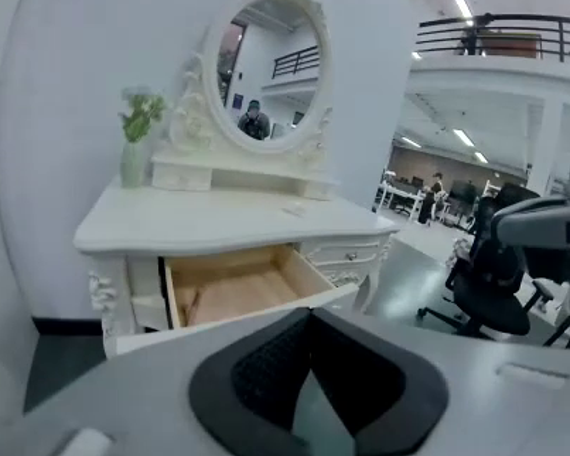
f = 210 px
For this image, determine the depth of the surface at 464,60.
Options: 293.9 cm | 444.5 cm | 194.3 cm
194.3 cm
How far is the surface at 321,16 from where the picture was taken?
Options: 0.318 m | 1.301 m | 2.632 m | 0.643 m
0.643 m
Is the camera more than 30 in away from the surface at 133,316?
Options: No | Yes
No
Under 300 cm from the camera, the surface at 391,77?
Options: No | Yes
Yes
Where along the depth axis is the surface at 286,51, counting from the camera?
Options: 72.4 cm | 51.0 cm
72.4 cm
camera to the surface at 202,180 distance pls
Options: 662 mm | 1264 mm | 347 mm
662 mm
